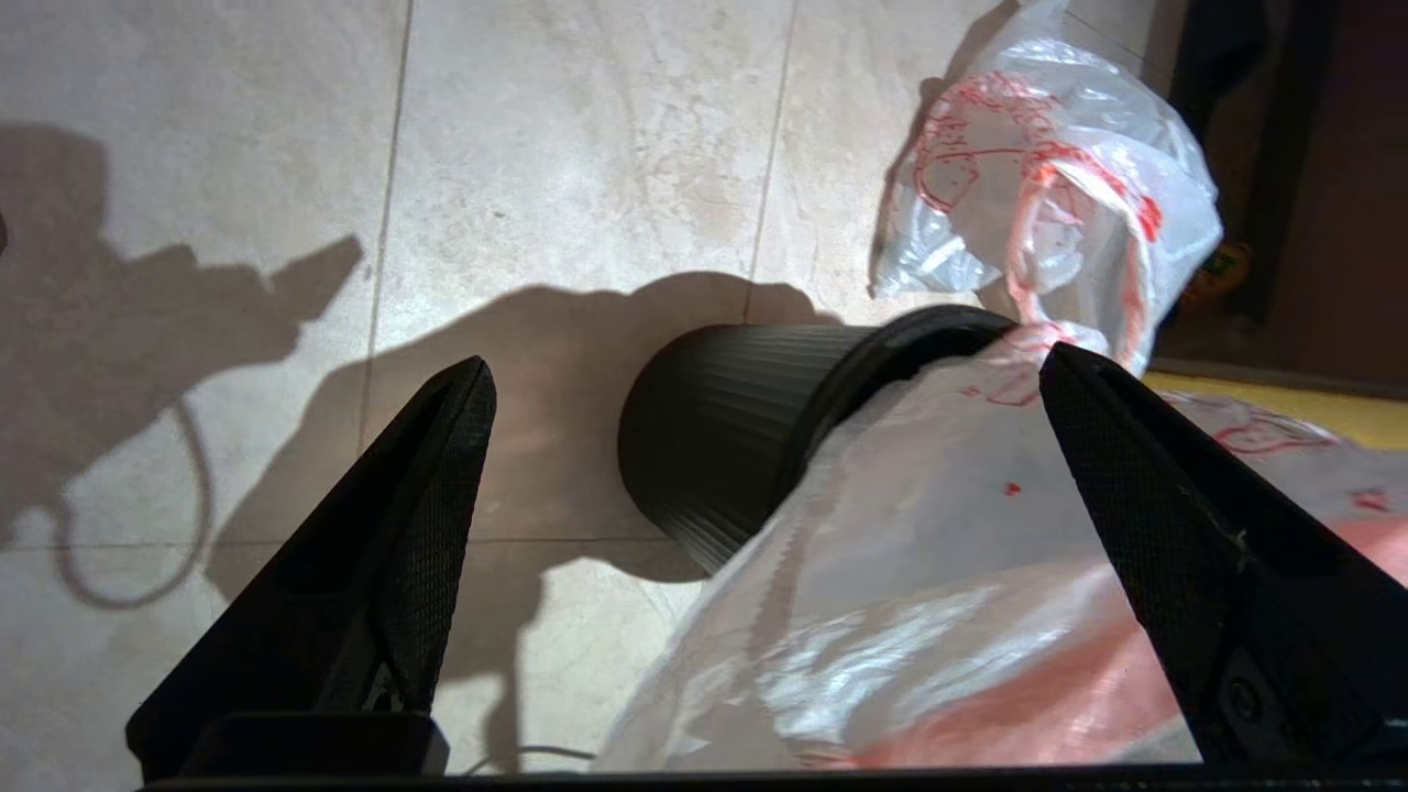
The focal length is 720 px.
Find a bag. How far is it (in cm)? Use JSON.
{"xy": [1053, 190], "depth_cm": 57.6}
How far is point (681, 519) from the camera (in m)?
0.517
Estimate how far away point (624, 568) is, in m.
0.623
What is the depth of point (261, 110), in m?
0.452
